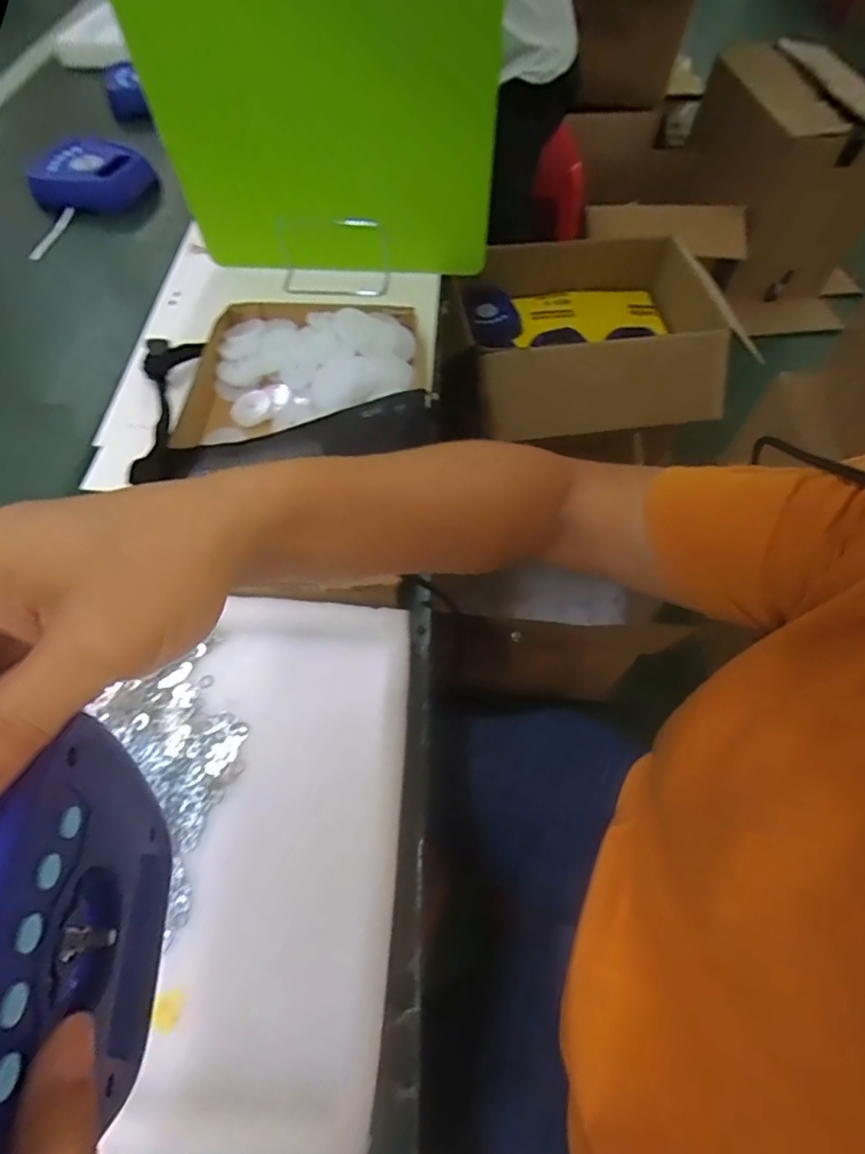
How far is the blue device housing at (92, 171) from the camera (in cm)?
90.4
